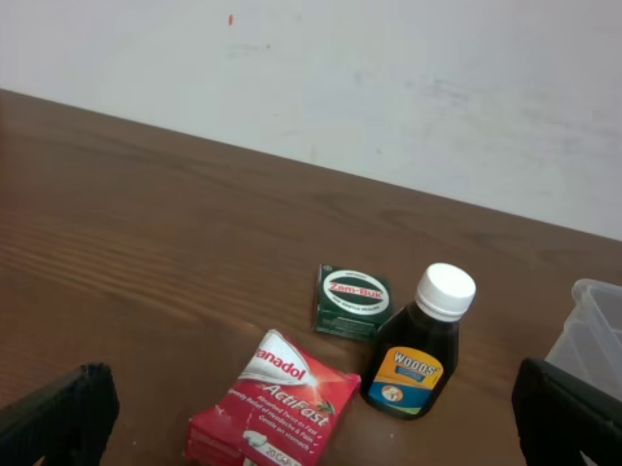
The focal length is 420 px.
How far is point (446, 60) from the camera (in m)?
0.523
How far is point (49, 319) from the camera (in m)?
0.301
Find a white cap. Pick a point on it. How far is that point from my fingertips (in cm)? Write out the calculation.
Where the fingertips would meet: at (300, 383), depth: about 9.5 cm
White cap: at (445, 297), depth: about 23.0 cm
Forward = object depth - fingertip depth = 23.0 - 9.5 = 13.5 cm
Right of the fingertips: about 7.8 cm
Down from the fingertips: about 0.1 cm
Total distance = sqrt(forward^2 + right^2 + down^2) = sqrt(13.5^2 + 7.8^2 + 0.1^2) = 15.6 cm
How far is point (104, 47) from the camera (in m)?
0.581
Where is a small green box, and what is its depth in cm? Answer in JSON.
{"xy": [355, 306], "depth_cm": 33.5}
